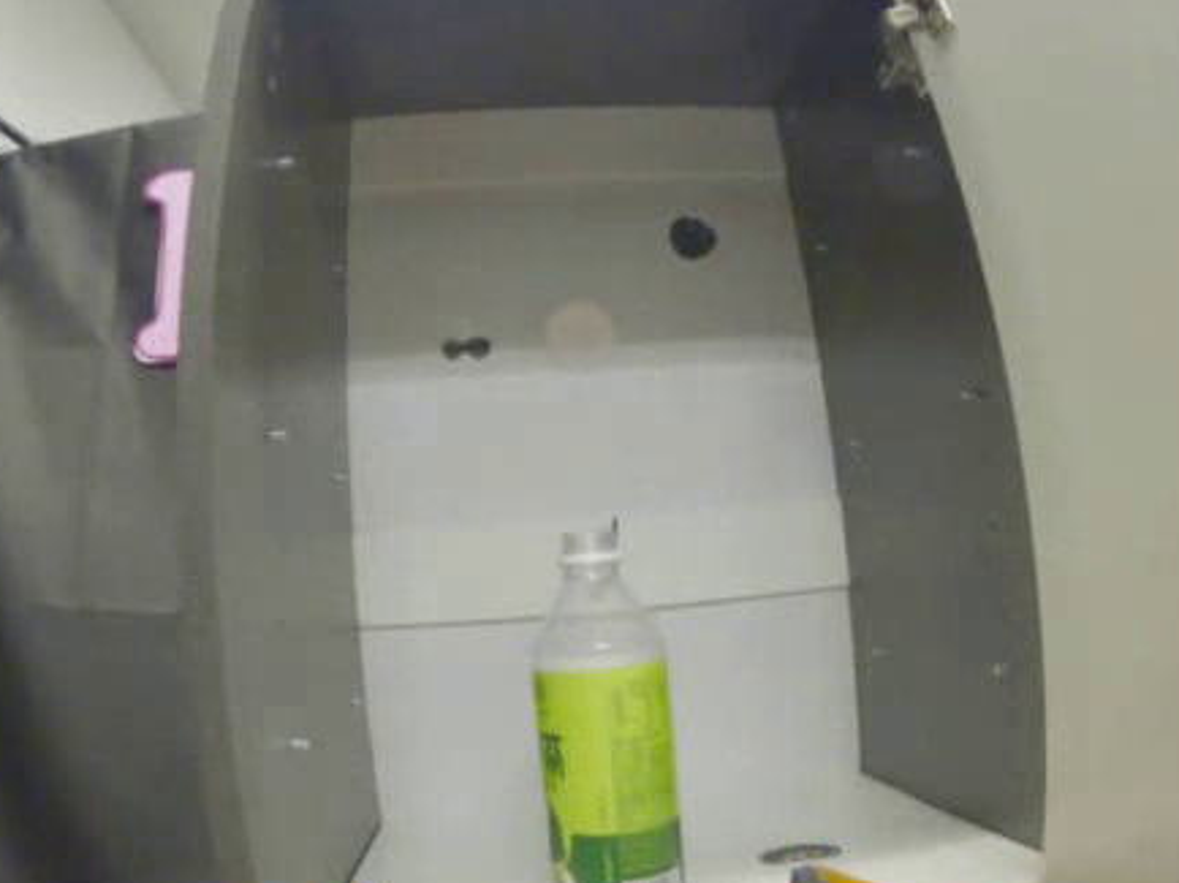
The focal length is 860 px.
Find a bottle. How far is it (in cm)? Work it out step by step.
Position in the image: (599, 658)
Opposite edges: (538, 736), (671, 724)
Apparent span = sqrt((671 - 538)^2 + (736 - 724)^2) = 134 px
Actual span: about 6.1 cm
Depth = focal length * actual span / apparent span = 860 * 6.1 / 134 = 39.1 cm
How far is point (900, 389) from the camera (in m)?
0.531
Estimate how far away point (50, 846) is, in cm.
80.9
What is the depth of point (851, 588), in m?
0.630
